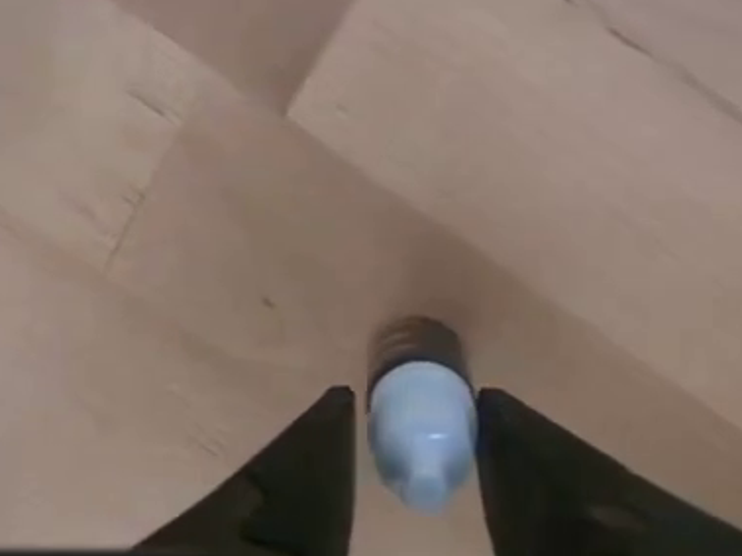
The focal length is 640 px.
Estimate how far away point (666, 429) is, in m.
0.133
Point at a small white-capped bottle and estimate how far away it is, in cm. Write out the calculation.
Position in the image: (421, 399)
Opposite edges: (370, 414), (476, 414)
Apparent span = 476 - 370 = 106 px
Real span ≈ 1.7 cm
Depth = focal length · real span / apparent span = 640 · 1.7 / 106 = 10.3 cm
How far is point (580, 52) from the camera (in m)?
0.114
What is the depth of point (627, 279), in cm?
12.5
